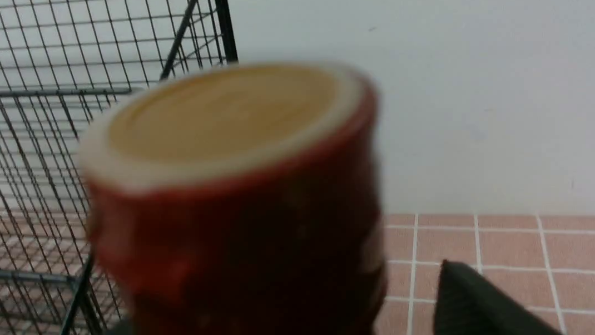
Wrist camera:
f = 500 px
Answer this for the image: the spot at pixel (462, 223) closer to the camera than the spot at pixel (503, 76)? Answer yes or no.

No

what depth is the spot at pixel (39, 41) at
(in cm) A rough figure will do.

46 cm

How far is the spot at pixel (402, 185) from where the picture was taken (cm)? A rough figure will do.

49 cm

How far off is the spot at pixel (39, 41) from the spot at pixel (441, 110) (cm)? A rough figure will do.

36 cm

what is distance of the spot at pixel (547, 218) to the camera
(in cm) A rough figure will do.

47 cm

